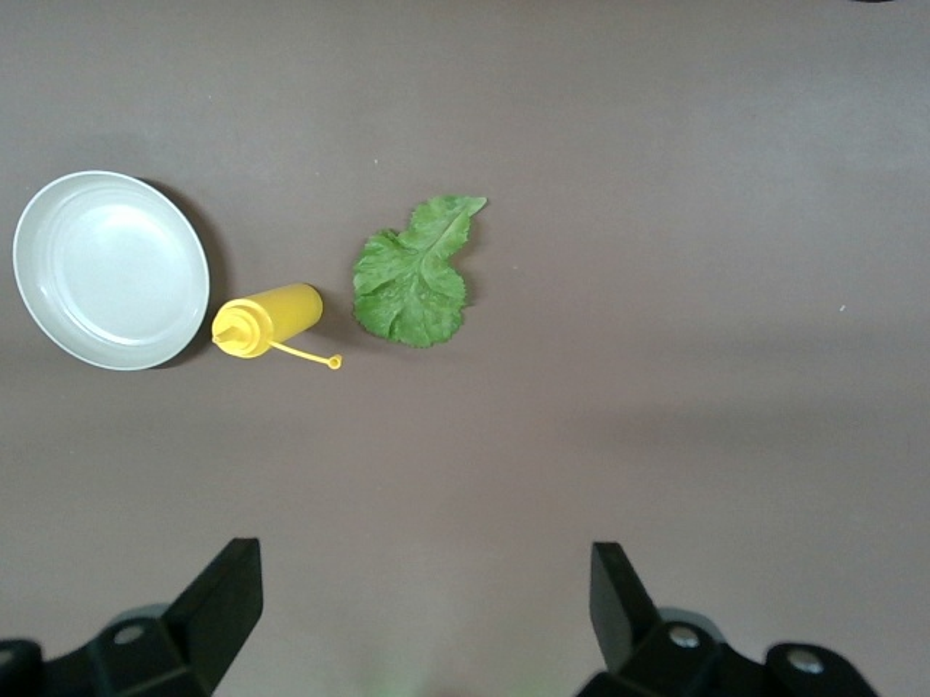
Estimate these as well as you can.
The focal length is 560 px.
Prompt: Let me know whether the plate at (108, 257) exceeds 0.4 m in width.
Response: no

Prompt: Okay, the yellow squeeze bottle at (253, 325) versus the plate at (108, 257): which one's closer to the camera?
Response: Going with the yellow squeeze bottle.

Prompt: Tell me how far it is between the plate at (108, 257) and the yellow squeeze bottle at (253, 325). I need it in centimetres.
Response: Just about 25.5 cm.

